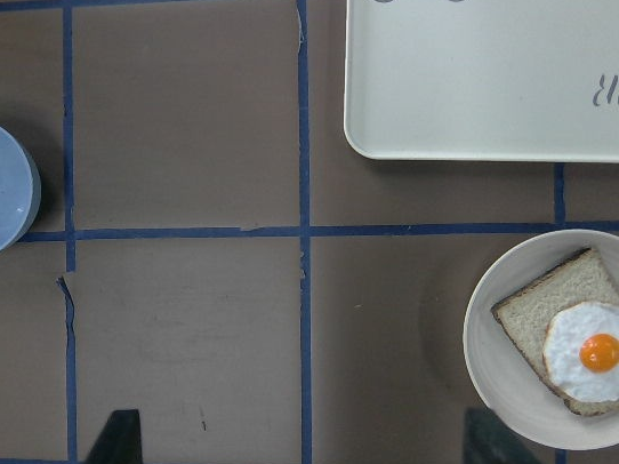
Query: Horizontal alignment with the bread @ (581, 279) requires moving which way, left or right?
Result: right
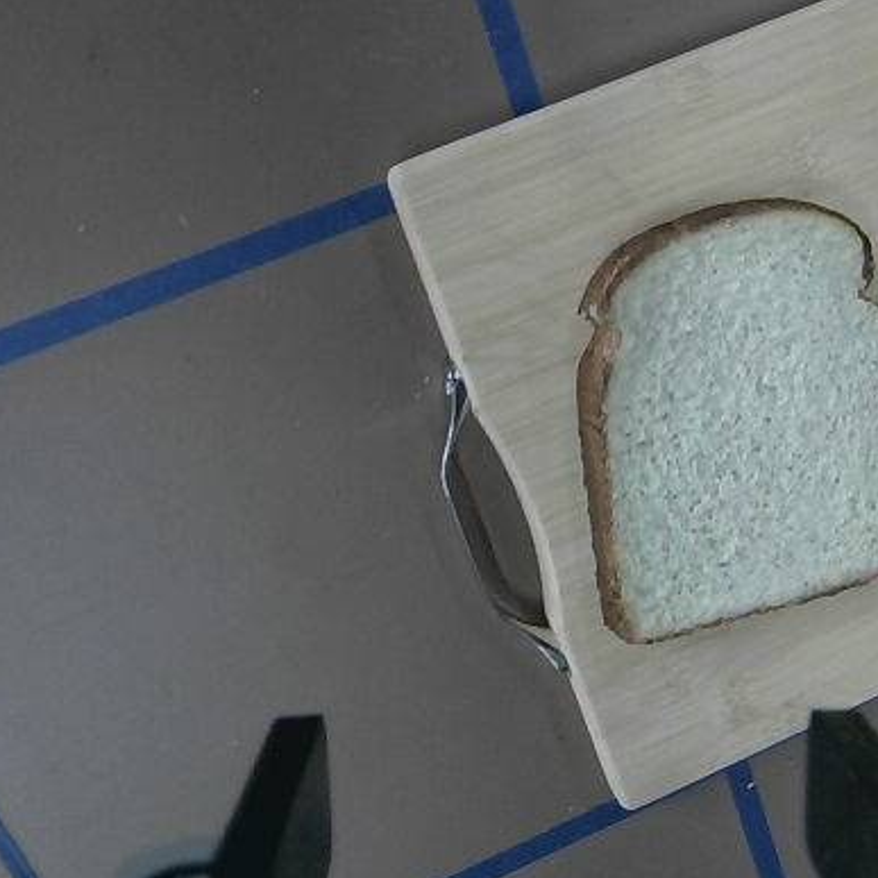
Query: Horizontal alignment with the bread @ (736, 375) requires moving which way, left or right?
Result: right
